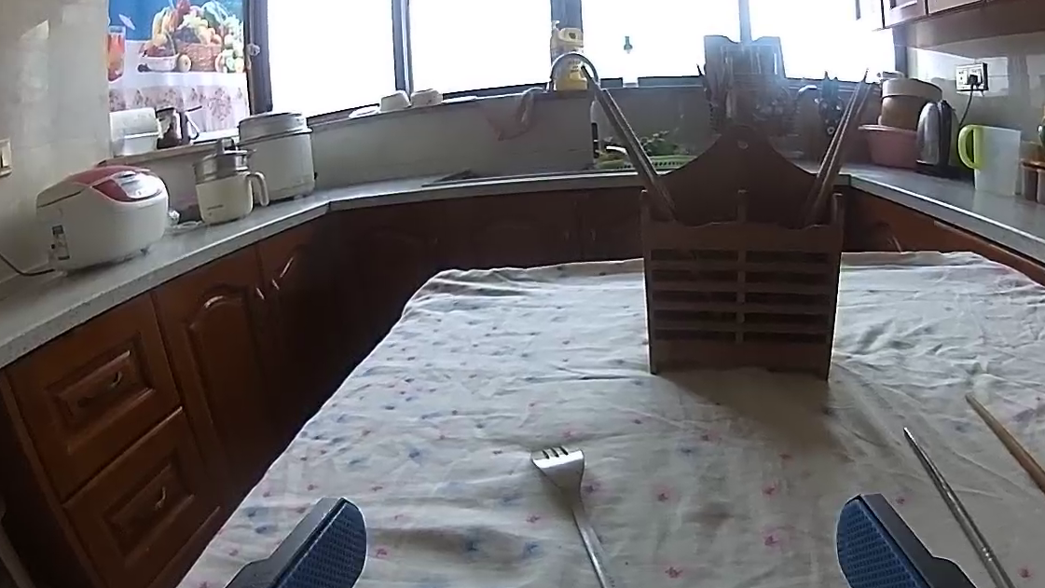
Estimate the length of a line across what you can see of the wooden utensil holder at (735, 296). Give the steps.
Physical span ≈ 14.1 cm
Edges: (646, 292), (837, 286)
Span in pixels = √((837 - 646)² + (292 - 286)²) = 191 px
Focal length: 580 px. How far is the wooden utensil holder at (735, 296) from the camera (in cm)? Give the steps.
Distance = focal length × physical span / span in pixels = 580 × 14.1 / 191 = 42.8 cm
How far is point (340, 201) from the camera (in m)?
1.448
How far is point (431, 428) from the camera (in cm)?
37.3
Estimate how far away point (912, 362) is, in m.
0.424
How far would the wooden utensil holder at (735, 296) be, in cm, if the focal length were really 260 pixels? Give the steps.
Distance = focal length × physical span / span in pixels = 260 × 14.1 / 191 = 19.2 cm
